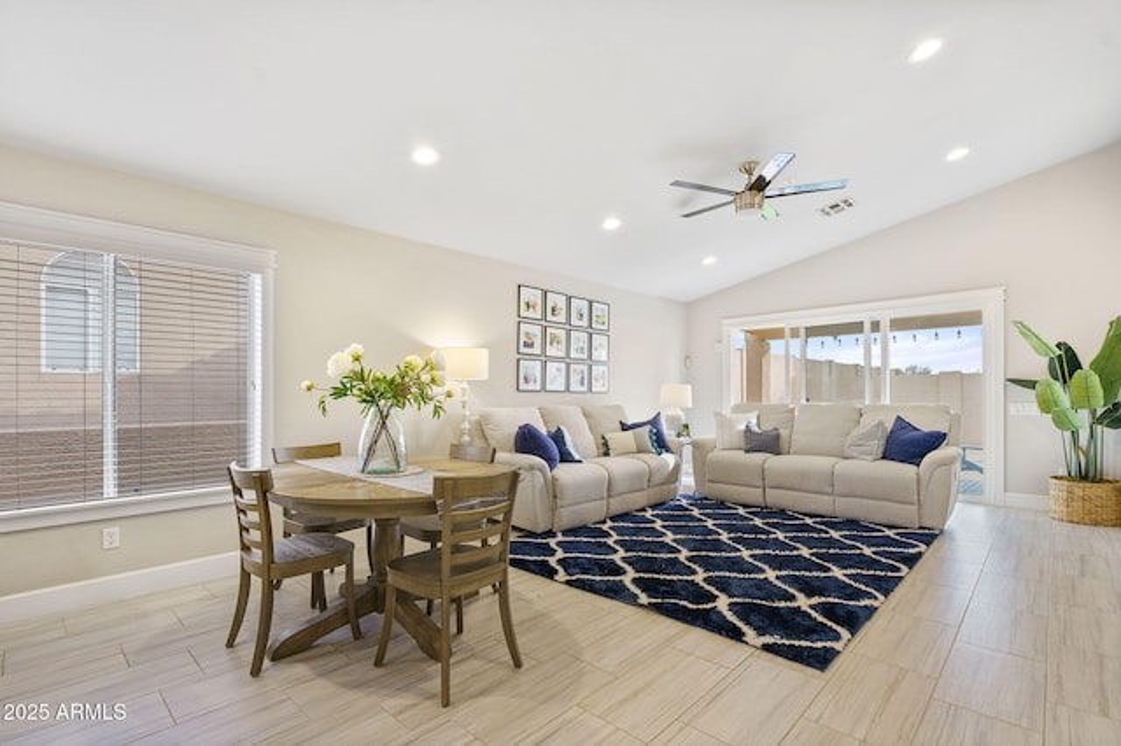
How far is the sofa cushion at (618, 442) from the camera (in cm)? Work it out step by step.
Edges: (604, 444), (636, 444)
Actual size ≈ 32.7 cm
Apparent size = 636 − 604 = 32 px
Focal length ≈ 550 px
Distance = focal length × actual size ÷ apparent size = 550 × 32.7 ÷ 32 = 562.0 cm
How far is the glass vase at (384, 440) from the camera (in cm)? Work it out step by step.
Edges: (377, 407), (377, 474)
Actual size ≈ 33.3 cm
Apparent size = 474 − 407 = 67 px
Distance = focal length × actual size ÷ apparent size = 550 × 33.3 ÷ 67 = 273.4 cm
